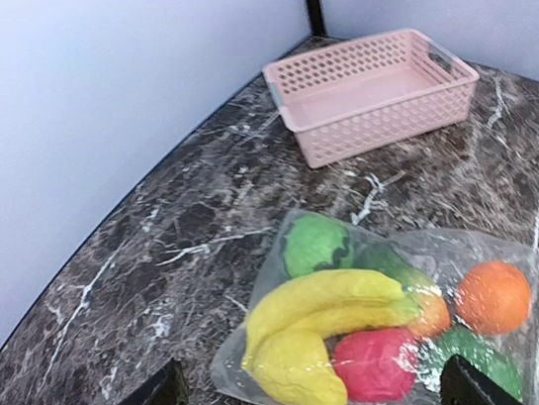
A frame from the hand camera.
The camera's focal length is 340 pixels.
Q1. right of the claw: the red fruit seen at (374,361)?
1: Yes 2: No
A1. 1

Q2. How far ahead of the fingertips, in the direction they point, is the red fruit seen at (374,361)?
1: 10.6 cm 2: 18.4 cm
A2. 1

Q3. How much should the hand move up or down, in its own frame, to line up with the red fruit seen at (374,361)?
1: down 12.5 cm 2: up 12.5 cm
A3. 1

